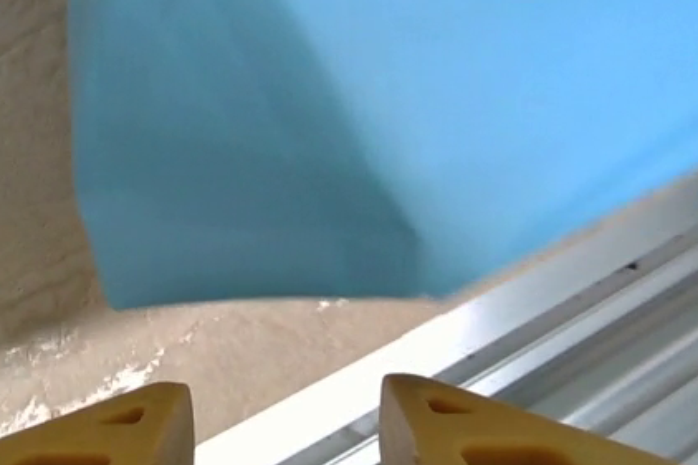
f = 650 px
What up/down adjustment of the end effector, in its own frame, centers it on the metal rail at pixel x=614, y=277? Down by 0.047 m.
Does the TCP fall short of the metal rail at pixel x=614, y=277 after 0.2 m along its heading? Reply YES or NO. NO.
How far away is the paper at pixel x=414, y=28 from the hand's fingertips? Around 0.058 m.
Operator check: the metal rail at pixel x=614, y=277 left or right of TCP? Right.
